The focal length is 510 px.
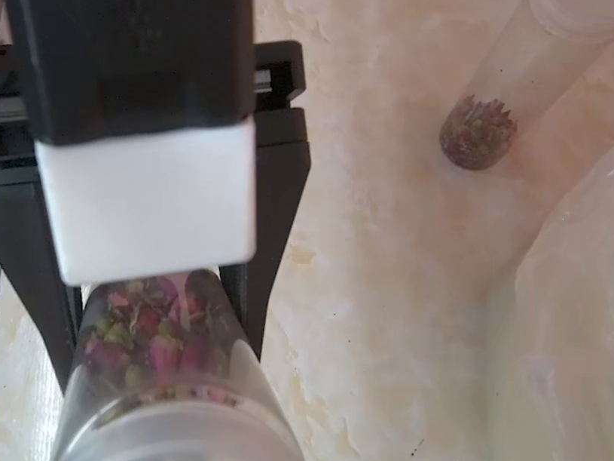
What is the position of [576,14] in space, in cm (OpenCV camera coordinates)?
(14.3, -11.2, 32.7)

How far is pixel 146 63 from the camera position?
6.4cm

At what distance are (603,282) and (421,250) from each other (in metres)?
0.24

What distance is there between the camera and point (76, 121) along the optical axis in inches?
2.49

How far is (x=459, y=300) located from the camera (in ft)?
1.48

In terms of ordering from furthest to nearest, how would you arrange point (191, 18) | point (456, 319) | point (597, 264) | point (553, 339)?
point (456, 319), point (553, 339), point (597, 264), point (191, 18)

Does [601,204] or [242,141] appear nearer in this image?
[242,141]

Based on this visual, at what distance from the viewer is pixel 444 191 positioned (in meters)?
0.48

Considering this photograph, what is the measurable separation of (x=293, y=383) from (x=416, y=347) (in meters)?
0.10

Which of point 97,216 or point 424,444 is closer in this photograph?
point 97,216

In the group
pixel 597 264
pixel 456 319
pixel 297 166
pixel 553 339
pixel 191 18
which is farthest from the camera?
pixel 456 319

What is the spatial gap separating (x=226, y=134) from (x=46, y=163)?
0.03 meters

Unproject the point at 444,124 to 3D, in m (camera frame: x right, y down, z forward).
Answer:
(0.115, -0.088, 0.497)

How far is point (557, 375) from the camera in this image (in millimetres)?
254

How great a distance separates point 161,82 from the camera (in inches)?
2.60

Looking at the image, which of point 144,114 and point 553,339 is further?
point 553,339

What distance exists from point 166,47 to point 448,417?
405 millimetres

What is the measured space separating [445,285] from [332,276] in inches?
3.49

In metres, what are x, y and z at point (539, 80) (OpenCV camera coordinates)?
(0.143, -0.091, 0.378)

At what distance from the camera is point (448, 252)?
18.18 inches

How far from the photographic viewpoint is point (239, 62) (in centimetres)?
6.9

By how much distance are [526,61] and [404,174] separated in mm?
134

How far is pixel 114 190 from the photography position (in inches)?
2.73
